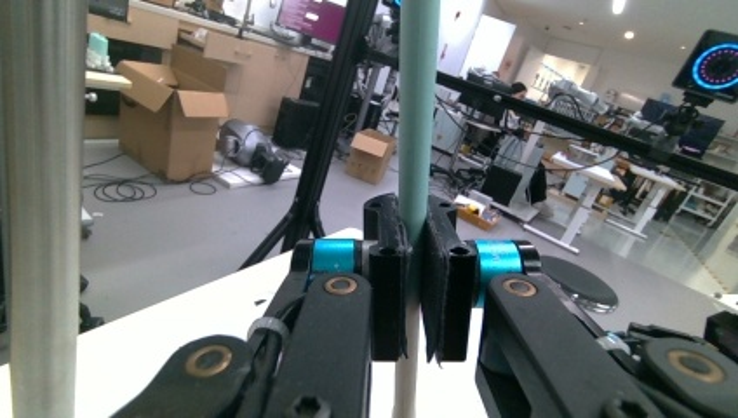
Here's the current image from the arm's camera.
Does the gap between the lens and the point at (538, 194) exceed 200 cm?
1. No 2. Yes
2.
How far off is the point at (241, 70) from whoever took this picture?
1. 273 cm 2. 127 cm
1.
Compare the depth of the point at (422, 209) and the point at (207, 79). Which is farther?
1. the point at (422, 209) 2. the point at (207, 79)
2.
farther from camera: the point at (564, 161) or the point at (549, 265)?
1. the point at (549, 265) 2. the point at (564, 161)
2.
